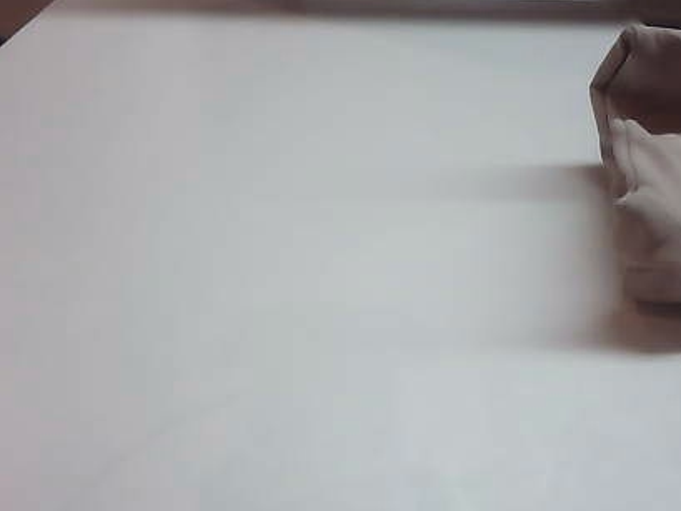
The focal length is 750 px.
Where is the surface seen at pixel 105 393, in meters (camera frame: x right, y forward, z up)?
(-0.090, 0.298, -0.054)

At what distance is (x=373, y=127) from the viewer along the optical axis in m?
0.491

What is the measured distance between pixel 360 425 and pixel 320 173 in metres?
0.197

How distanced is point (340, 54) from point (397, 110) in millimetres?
114

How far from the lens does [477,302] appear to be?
33.6 cm

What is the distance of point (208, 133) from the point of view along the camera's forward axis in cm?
48.9

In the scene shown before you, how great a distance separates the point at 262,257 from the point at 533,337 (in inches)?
5.40

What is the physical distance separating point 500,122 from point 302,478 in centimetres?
31.0

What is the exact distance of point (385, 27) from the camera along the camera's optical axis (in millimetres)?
650

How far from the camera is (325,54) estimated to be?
0.603 m

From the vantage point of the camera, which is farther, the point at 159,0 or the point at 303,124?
the point at 159,0

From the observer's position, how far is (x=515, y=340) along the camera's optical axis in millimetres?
313

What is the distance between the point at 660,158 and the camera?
357 mm

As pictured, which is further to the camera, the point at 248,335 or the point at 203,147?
the point at 203,147

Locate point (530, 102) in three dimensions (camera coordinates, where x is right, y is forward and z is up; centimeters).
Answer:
(13.0, 51.8, 10.5)

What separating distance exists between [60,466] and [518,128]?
0.338 meters

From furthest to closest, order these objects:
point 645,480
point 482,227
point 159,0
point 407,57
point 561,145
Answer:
point 159,0 → point 407,57 → point 561,145 → point 482,227 → point 645,480

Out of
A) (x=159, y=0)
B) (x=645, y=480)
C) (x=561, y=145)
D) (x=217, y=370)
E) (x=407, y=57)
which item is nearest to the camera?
(x=645, y=480)

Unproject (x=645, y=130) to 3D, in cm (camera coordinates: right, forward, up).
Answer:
(15.6, 38.1, 6.4)

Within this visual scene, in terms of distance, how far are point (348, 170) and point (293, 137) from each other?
5.6 centimetres

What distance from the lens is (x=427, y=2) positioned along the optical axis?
70.8 cm

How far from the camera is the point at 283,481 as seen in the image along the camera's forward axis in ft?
0.847

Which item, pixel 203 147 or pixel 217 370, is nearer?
pixel 217 370
